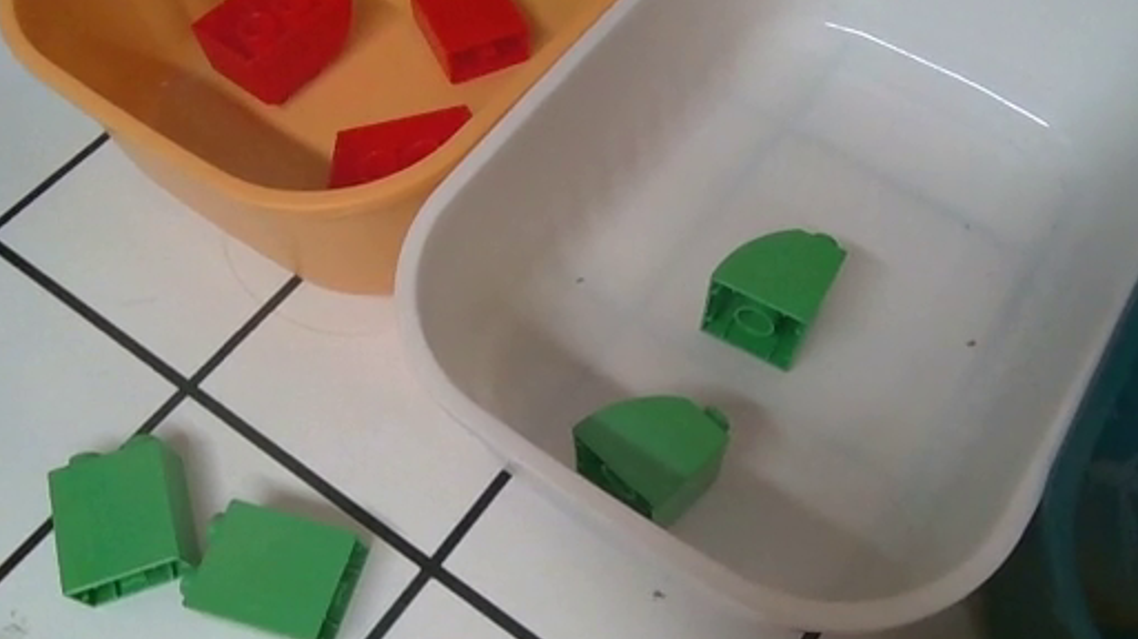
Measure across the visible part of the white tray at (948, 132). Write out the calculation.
Physical size ~ 16.1 cm
Edge pixels: (533, 89), (1099, 355)
Size in the image = sqrt((1099 - 533)**2 + (355 - 89)**2) = 625 px
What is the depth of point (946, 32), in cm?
31.2
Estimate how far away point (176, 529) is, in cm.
24.2
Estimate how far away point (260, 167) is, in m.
0.305
